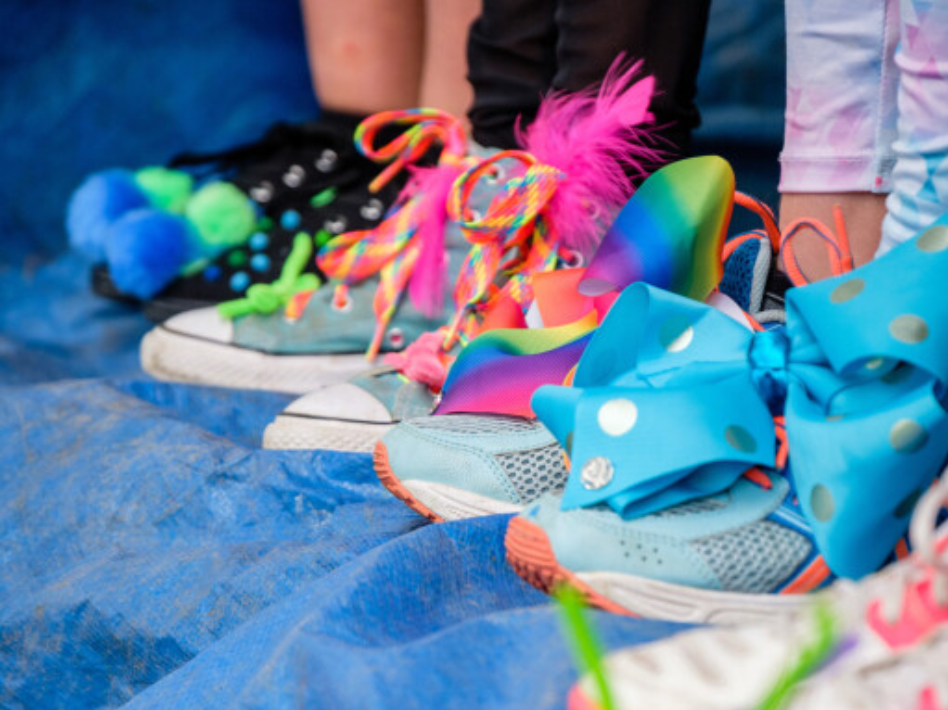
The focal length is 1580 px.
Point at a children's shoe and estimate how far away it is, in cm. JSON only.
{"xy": [498, 442], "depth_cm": 72.5}
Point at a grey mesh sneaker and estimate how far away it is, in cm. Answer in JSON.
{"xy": [676, 553], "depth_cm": 63.3}
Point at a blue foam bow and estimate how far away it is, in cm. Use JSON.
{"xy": [807, 373], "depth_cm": 65.3}
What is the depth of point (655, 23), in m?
0.878
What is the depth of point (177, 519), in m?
0.817
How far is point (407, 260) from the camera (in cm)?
99.0
